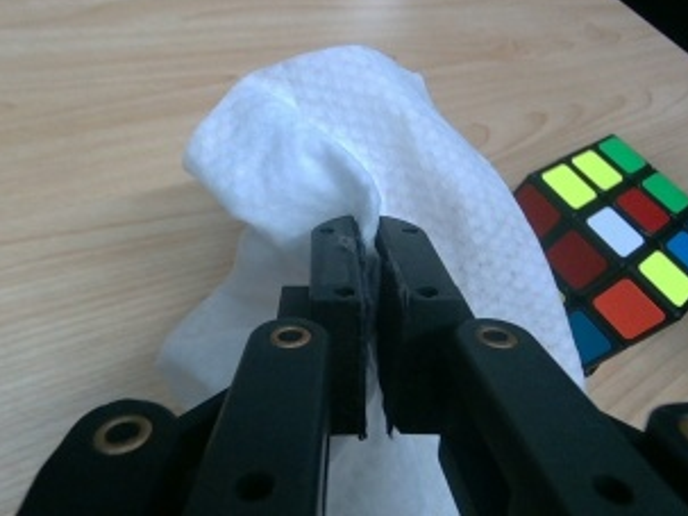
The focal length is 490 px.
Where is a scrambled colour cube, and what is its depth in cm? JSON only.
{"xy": [634, 244], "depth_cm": 14.2}
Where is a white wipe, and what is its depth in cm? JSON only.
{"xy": [348, 119], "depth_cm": 11.7}
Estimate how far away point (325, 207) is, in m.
0.097
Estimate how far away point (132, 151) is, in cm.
18.7
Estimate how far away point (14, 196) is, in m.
0.162
